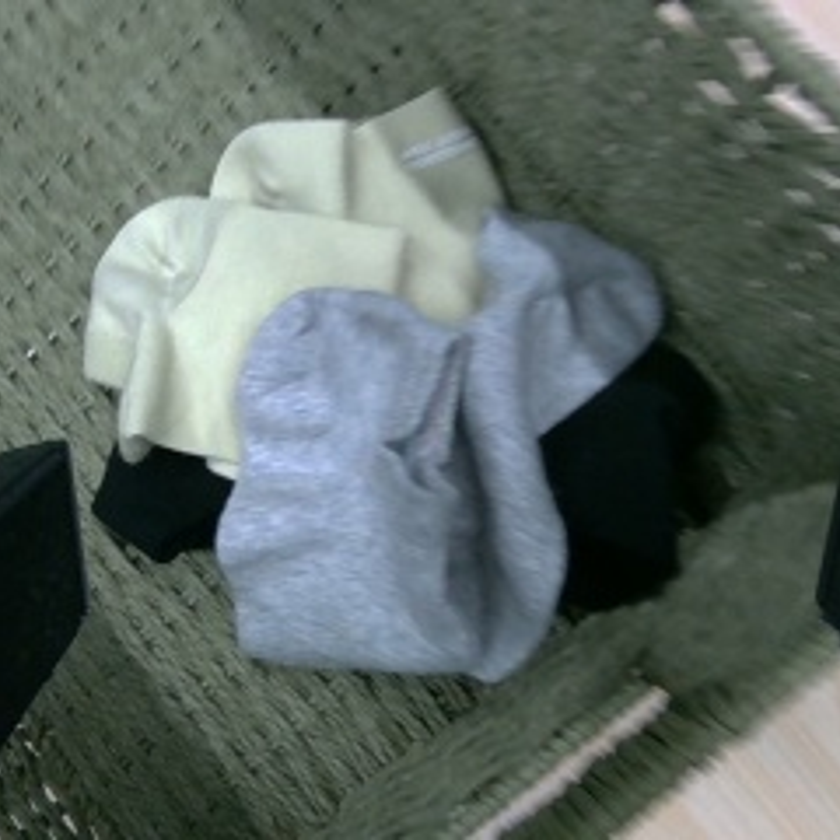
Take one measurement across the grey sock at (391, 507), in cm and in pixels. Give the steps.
True size ≈ 13.5 cm
Edge pixels: (334, 665), (497, 218)
Apparent size = √((497 − 334)² + (665 − 218)²) = 476 px
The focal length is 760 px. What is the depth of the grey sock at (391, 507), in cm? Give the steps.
Depth = focal length × true size ÷ apparent size = 760 × 13.5 ÷ 476 = 21.6 cm
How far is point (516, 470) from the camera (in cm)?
18.6
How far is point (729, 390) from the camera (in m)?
0.24
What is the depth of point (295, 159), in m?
0.23
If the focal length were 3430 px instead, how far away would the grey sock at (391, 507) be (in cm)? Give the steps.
Depth = focal length × true size ÷ apparent size = 3430 × 13.5 ÷ 476 = 97.3 cm
